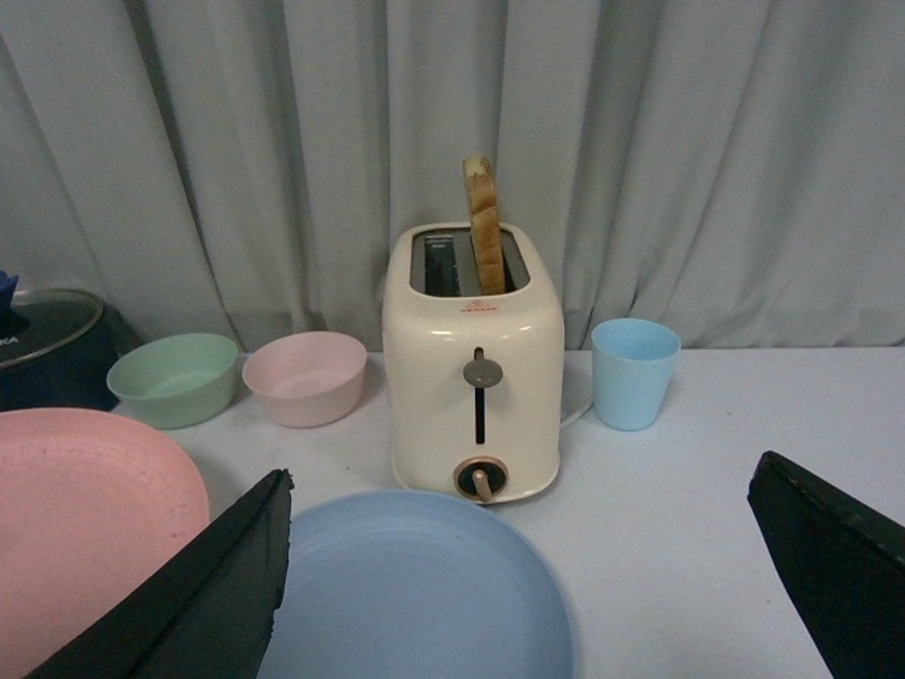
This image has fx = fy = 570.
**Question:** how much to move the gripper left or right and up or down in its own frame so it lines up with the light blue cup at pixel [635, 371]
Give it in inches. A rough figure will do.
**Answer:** 6 in to the right / 7 in down

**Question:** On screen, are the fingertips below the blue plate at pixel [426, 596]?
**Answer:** no

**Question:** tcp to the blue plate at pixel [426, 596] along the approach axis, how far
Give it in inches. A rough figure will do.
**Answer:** 6 in

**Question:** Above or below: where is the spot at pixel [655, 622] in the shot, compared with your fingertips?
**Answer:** below

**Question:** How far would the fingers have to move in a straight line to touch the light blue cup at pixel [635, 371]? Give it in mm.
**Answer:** 395 mm

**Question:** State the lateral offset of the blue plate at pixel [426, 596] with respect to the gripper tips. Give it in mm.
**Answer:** 26 mm to the left

